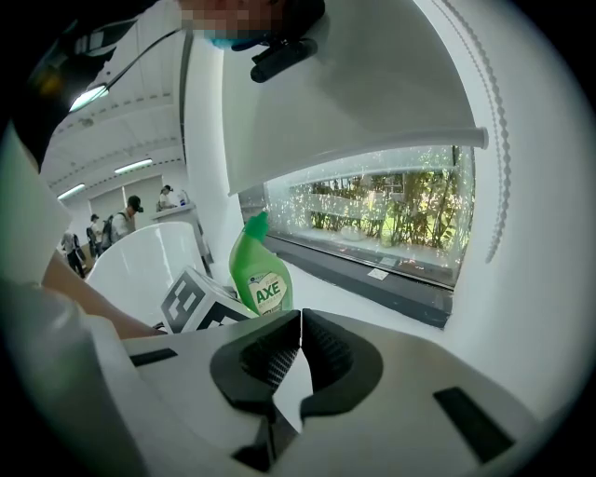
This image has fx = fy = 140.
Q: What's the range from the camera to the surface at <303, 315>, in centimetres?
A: 9.7 cm
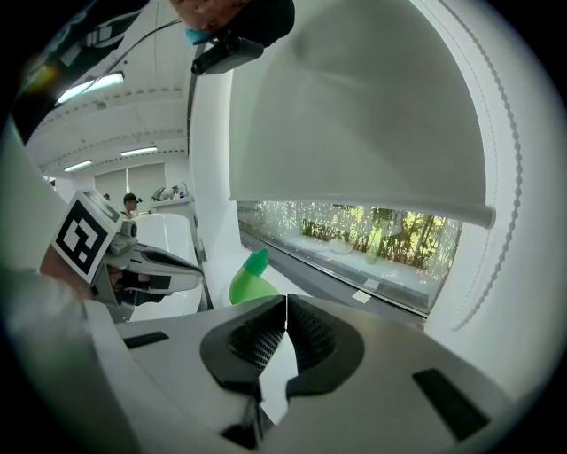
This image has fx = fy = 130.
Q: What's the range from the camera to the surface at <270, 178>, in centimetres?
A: 32.8 cm
